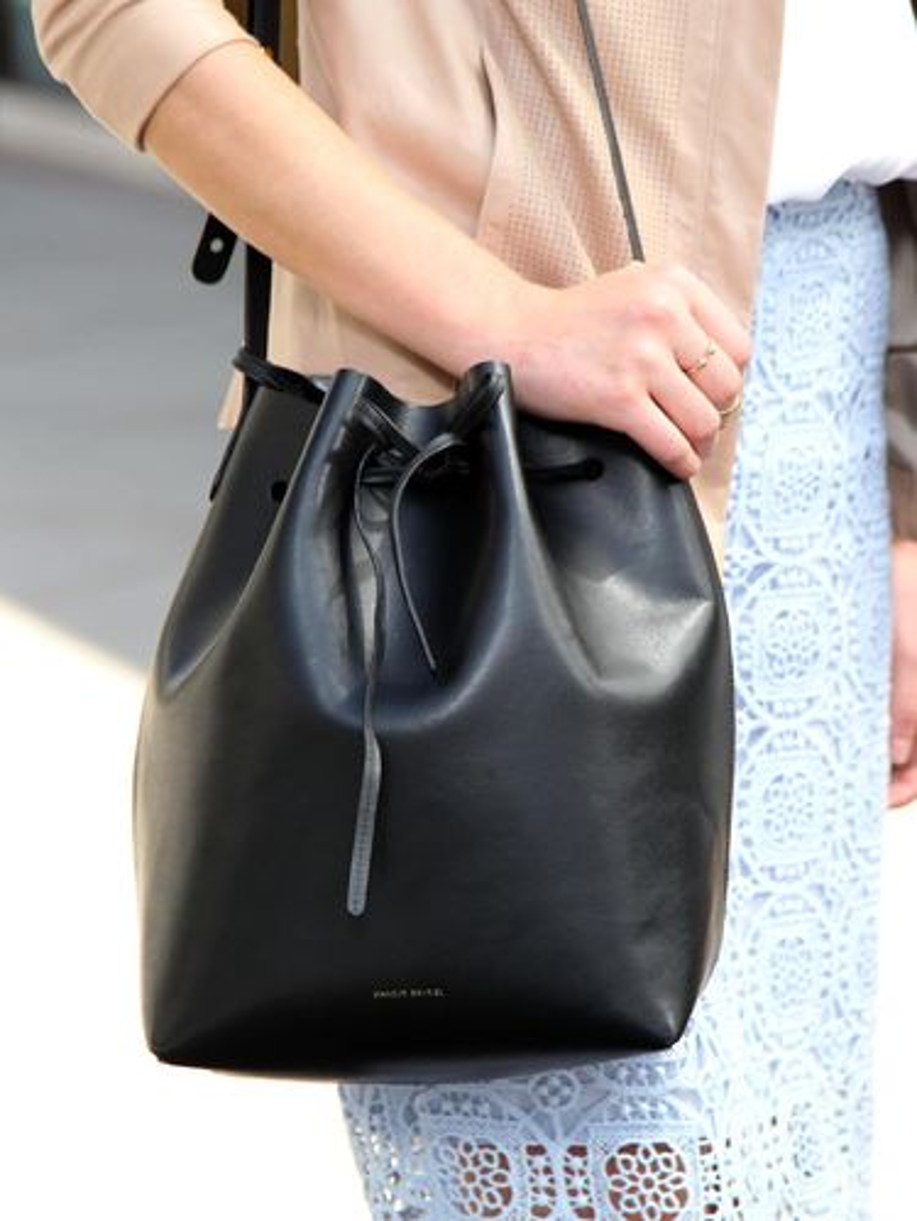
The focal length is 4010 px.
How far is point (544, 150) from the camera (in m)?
1.791
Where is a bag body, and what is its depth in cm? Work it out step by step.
Pixel: (434, 745)
Edges: (385, 1077), (487, 363)
Size in the image = √((487 − 385)² + (1077 − 363)²) = 721 px
Physical size ≈ 29.5 cm
Depth = focal length × physical size / size in the image = 4010 × 29.5 / 721 = 164.1 cm
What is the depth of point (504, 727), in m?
1.618
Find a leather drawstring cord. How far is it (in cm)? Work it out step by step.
Pixel: (397, 475)
Edges: (363, 911), (382, 407)
Size in the image = √((382 − 363)² + (911 − 407)²) = 504 px
Physical size ≈ 21.0 cm
Depth = focal length × physical size / size in the image = 4010 × 21.0 / 504 = 167.1 cm
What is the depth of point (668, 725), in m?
1.651
